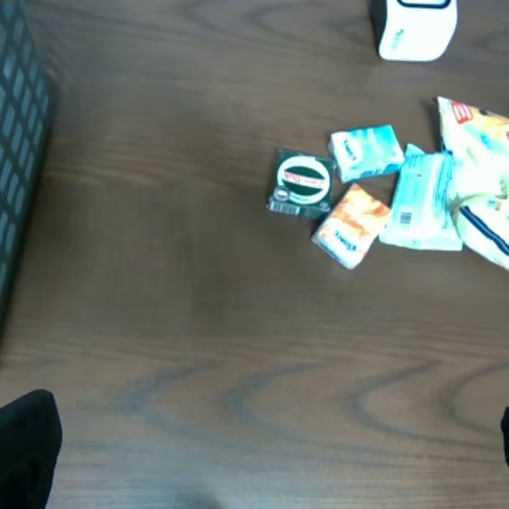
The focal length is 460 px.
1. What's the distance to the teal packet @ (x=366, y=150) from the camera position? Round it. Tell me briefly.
Relative to the camera, the teal packet @ (x=366, y=150) sits at a depth of 19 inches.
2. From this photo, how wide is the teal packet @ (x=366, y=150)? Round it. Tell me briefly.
A grasp on the teal packet @ (x=366, y=150) requires a jaw opening of about 3 inches.
